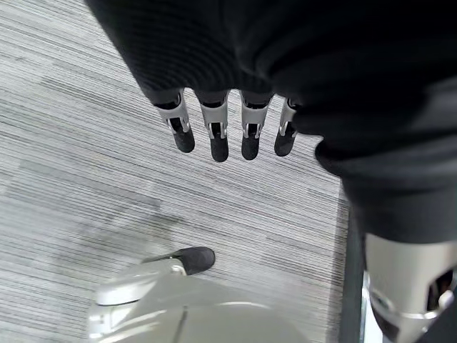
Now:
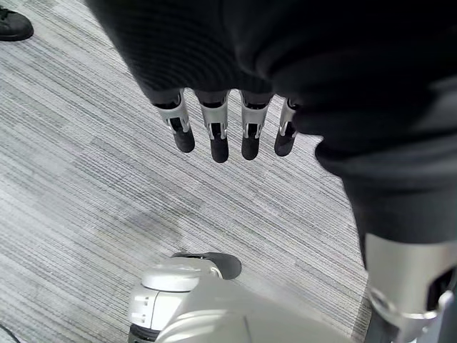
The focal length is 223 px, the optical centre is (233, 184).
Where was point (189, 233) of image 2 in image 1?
[154, 235]
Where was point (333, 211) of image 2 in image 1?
[291, 179]
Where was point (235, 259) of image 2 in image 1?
[206, 250]
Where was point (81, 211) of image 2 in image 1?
[28, 243]
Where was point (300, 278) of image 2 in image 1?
[273, 250]
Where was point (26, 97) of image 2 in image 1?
out of view
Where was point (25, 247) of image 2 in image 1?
out of view
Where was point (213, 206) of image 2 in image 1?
[173, 203]
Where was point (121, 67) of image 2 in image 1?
[35, 76]
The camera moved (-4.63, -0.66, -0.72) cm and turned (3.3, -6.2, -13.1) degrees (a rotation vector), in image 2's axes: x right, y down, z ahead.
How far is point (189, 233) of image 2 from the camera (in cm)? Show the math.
Same point in image 1: (154, 235)
Lens distortion: small
Without the rotation = (154, 235) rotated by (-3.3, 6.2, 13.1) degrees = (169, 230)
Disparity in x = 169 - 189 = -20 px
Pixels from centre = 169 - 233 = -64 px
Depth = (focal length · move right - pixels from centre · move ahead) / disparity = (223 · (-4.63) - (-64) · (-0.72)) / (-20) = (-1032.49 - 46.08) / (-20) = -1078.57 / (-20) = 53.9 cm
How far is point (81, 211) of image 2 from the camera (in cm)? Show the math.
Same point in image 1: (28, 243)
Lens distortion: small
Without the rotation = (28, 243) rotated by (-3.3, 6.2, 13.1) degrees = (58, 209)
Disparity in x = 58 - 81 = -23 px
Pixels from centre = 58 - 233 = -175 px
Depth = (focal length · move right - pixels from centre · move ahead) / disparity = (223 · (-4.63) - (-175) · (-0.72)) / (-23) = (-1032.49 - 126) / (-23) = -1158.49 / (-23) = 50.4 cm
